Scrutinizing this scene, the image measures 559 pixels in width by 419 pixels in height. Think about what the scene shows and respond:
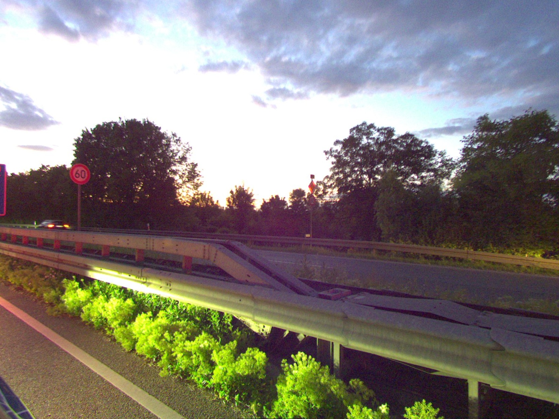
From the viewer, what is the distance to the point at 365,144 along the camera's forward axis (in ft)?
111

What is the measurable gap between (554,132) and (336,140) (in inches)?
887

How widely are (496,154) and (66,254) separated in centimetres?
1721

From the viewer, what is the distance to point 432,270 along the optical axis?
38.2 feet

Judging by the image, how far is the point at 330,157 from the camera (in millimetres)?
35400

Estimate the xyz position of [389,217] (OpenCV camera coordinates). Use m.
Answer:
(6.27, 0.45, 20.17)

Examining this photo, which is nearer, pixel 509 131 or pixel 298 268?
pixel 298 268

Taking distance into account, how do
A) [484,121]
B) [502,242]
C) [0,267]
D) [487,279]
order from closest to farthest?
[0,267]
[487,279]
[502,242]
[484,121]

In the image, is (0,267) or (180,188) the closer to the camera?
(0,267)

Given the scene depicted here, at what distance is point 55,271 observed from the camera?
694cm

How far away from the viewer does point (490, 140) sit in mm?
14715

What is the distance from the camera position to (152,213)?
36733 millimetres

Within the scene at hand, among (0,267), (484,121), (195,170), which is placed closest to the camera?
(0,267)

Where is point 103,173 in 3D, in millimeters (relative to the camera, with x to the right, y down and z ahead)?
(-18161, -3628, 35473)

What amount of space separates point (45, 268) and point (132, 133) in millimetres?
29019

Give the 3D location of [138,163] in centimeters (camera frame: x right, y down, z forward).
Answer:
(-1440, -451, 3505)

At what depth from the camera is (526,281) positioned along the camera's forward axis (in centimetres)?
969

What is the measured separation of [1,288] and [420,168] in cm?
3041

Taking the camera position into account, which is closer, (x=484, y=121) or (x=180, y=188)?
(x=484, y=121)

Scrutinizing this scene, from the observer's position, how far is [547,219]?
572 inches

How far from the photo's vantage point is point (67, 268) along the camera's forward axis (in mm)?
6324

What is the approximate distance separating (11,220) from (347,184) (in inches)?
2708

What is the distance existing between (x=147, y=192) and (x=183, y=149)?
6.05 m
